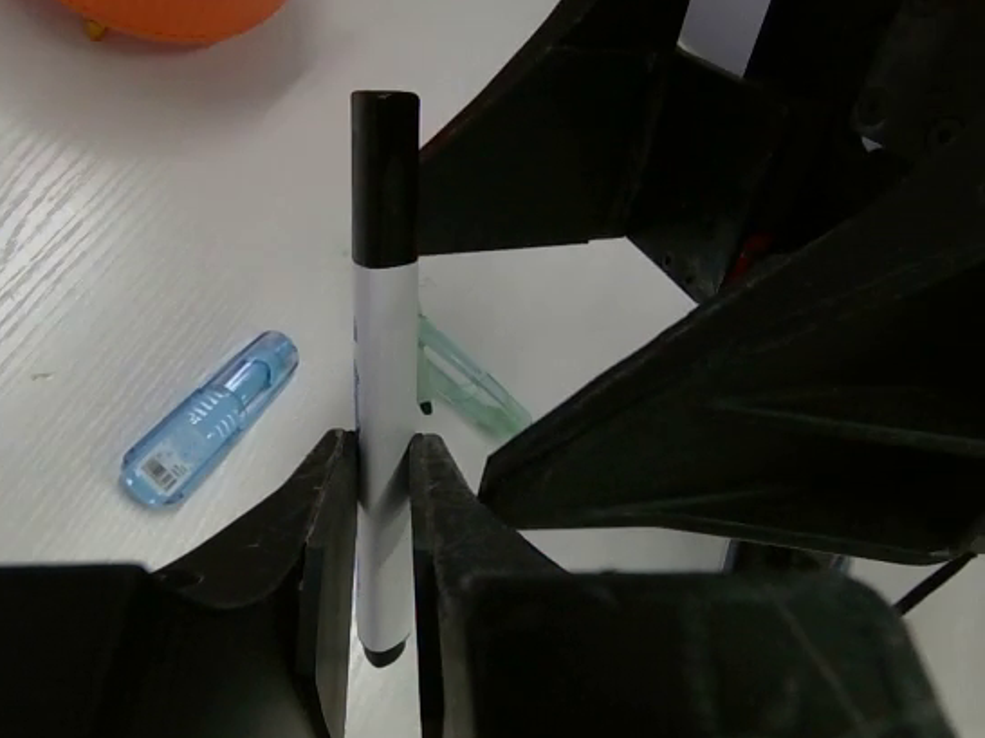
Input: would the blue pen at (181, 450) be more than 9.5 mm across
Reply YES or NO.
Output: YES.
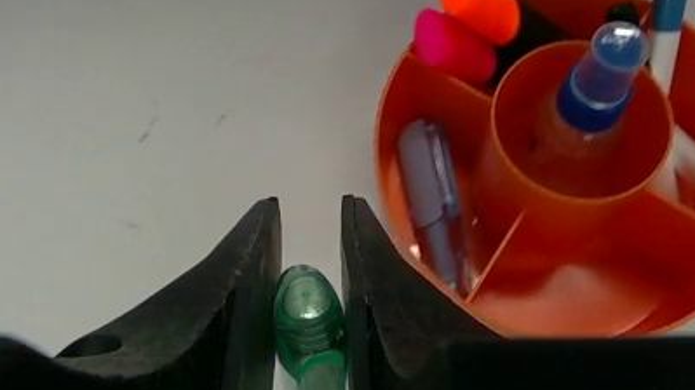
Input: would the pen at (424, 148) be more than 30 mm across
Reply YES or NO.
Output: NO.
